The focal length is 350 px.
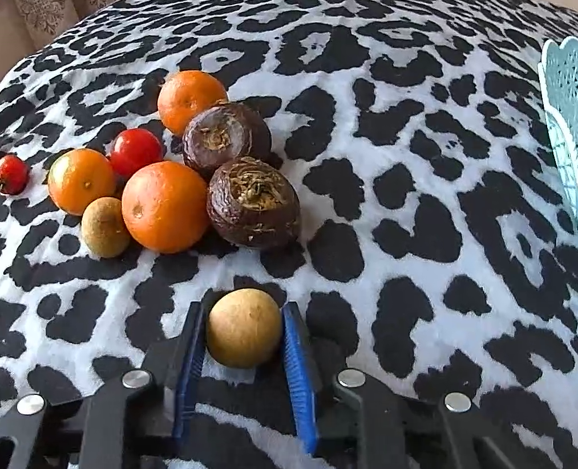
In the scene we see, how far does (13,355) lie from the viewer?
0.391 ft

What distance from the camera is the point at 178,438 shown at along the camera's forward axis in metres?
0.063

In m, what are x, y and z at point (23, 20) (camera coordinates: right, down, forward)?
(-0.574, -0.487, 0.503)

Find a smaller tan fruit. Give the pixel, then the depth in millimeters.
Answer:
(105, 227), 139 millimeters

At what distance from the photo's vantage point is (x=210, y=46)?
24.7 cm

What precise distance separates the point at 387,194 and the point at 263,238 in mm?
65

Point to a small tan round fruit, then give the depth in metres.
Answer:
(245, 329), 0.109 metres

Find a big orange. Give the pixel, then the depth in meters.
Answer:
(165, 215), 0.131 meters

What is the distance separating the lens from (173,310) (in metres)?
0.134

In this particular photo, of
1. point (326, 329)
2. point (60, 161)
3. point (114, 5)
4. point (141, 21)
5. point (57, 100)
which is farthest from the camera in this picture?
point (114, 5)

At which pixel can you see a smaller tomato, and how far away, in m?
[9, 175], 0.175 m

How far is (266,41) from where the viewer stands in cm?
24.0

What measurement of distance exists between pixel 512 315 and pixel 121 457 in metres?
0.142

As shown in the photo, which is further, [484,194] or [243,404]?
[484,194]

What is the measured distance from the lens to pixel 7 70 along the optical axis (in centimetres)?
53.6

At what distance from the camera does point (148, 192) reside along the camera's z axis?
131mm

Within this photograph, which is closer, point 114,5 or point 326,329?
point 326,329

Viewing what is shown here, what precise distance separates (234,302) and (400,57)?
206 millimetres

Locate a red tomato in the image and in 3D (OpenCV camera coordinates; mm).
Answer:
[136, 150], at (-77, -43, 163)

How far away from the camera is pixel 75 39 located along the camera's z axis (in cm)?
29.8

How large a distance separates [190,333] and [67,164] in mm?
112

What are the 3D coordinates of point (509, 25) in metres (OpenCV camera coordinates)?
(0.232, -0.203, 0.255)
